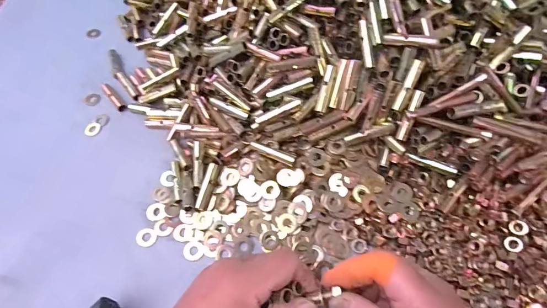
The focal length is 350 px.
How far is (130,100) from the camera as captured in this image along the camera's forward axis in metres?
0.377

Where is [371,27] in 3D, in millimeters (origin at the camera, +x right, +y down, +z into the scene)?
(84, -109, 298)

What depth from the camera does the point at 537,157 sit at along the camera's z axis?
298 mm

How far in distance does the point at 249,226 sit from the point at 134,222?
0.104 m

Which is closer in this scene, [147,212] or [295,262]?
[295,262]

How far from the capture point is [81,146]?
0.351m

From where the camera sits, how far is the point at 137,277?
287 mm

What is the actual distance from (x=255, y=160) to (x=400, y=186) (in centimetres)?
13.2

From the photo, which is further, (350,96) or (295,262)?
(350,96)

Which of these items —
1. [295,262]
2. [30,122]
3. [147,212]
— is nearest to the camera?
[295,262]

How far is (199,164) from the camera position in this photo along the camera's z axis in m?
0.326

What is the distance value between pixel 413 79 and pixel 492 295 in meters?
0.182

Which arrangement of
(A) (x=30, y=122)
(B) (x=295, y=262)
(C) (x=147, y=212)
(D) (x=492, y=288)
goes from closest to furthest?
(B) (x=295, y=262)
(D) (x=492, y=288)
(C) (x=147, y=212)
(A) (x=30, y=122)

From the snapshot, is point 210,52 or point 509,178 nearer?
point 509,178

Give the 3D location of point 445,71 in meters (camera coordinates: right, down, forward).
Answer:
(0.147, -0.070, 0.297)

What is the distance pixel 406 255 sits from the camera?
0.287m

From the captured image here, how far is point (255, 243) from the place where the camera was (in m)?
0.304

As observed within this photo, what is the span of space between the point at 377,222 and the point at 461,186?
78 mm

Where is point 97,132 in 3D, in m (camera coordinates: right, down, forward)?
(-0.185, -0.023, 0.365)

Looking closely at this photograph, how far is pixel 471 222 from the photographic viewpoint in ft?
0.956

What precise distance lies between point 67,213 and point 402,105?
0.989 feet

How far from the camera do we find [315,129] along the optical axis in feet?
1.023

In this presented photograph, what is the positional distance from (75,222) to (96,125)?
11.5 centimetres
